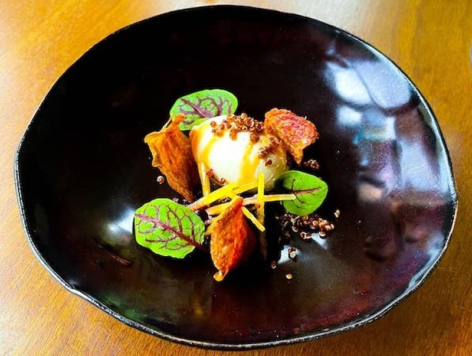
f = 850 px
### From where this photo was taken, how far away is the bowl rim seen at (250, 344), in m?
Looks like 0.386 m.

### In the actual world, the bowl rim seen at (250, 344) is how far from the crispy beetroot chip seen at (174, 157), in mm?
I get 125 mm.

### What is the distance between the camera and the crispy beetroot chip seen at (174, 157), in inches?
It's roughly 18.4 in from the lens.

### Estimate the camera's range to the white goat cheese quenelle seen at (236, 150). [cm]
Approximately 47.2 cm.

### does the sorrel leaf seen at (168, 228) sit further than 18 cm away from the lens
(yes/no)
yes

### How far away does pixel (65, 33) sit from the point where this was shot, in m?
The camera is 0.589 m from pixel (65, 33).

